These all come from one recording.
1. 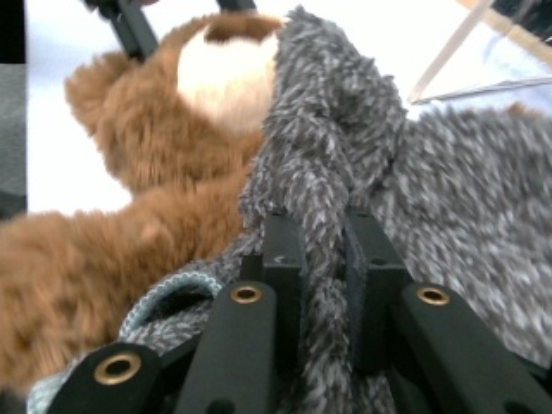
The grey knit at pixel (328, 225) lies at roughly 9cm from the camera.
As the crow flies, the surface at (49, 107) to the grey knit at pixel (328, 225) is 28cm.
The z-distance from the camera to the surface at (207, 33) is 18cm.
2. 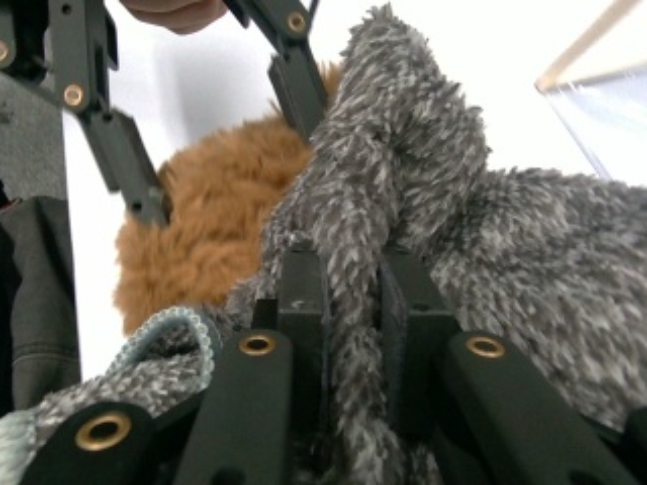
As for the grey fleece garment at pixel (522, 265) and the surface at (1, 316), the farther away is the surface at (1, 316).
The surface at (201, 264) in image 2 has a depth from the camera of 13cm.
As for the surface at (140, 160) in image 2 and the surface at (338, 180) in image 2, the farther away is the surface at (140, 160) in image 2.
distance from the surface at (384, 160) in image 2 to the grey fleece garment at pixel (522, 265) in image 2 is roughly 4cm
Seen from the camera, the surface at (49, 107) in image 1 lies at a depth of 29cm.
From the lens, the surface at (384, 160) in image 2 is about 9cm away.
